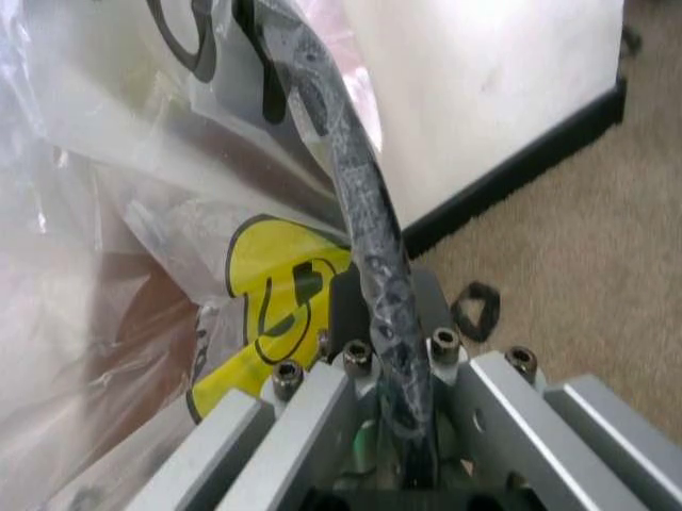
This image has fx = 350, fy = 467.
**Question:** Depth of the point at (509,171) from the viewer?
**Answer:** approximately 0.490 m

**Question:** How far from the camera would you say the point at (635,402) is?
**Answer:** approximately 0.341 m

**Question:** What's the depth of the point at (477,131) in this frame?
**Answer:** approximately 0.450 m

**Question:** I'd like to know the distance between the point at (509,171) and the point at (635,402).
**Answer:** approximately 0.256 m

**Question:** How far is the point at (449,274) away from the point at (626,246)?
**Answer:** approximately 0.208 m

